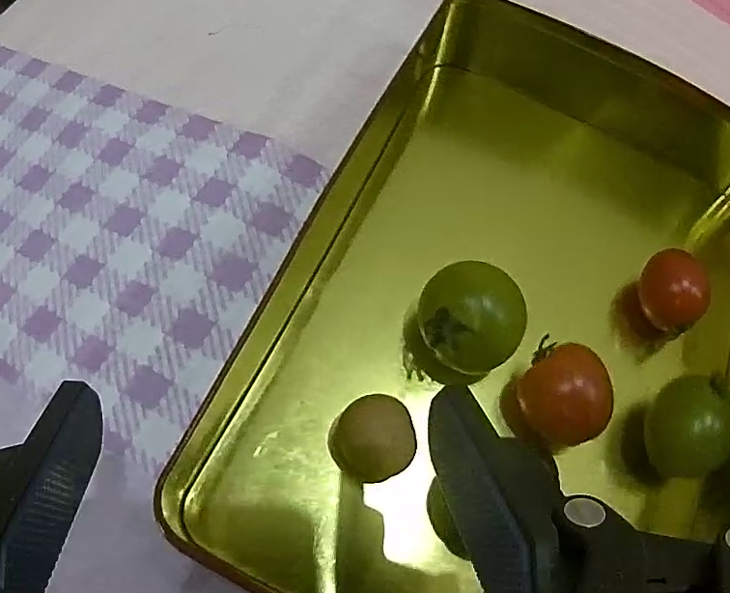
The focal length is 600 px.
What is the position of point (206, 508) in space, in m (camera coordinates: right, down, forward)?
(-0.048, 0.069, 0.177)

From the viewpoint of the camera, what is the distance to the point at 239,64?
253mm

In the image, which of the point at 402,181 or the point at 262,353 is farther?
the point at 402,181

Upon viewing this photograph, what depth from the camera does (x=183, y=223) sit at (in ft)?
0.712

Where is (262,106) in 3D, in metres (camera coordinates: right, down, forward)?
(-0.043, -0.082, 0.244)

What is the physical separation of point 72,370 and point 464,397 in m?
0.144

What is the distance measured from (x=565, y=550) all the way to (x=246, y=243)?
0.166 metres

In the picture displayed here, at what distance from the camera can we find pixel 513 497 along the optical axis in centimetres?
8.6

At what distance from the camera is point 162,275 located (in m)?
0.207

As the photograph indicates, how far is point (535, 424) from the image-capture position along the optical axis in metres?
0.190

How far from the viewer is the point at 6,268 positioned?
20.1 centimetres

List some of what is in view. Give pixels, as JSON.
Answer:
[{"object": "gold tray", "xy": [327, 247]}]

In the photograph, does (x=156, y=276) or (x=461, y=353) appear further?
(x=156, y=276)

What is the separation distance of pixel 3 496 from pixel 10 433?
0.128 m

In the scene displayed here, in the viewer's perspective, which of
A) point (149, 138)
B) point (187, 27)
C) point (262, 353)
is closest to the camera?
point (262, 353)

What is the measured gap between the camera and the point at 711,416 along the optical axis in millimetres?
174

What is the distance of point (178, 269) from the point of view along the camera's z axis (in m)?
0.209

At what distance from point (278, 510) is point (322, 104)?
0.166 m
